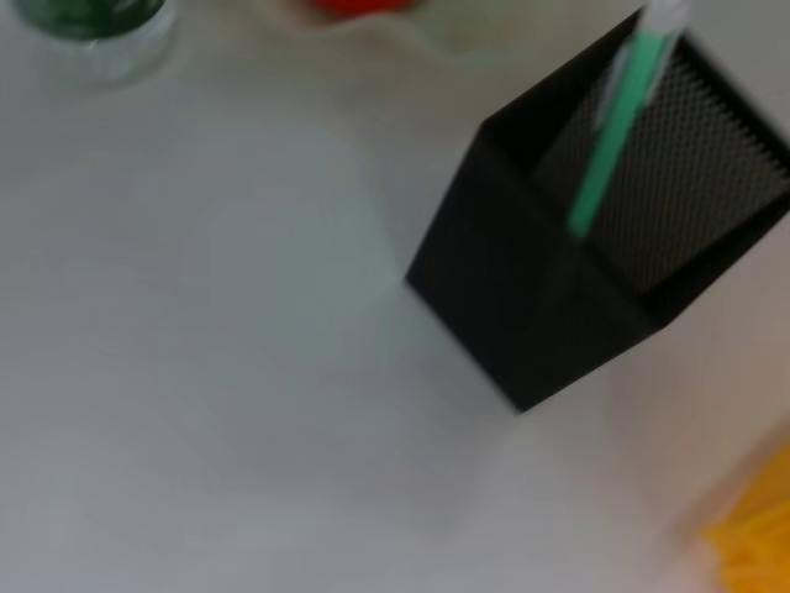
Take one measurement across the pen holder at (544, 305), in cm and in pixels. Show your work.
True size ≈ 12.5 cm
Edge pixels: (451, 331), (731, 88)
Size in pixels = √((731 - 451)² + (331 - 88)²) = 371 px
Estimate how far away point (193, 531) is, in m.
0.255
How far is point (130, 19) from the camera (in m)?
0.273
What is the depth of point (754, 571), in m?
0.234
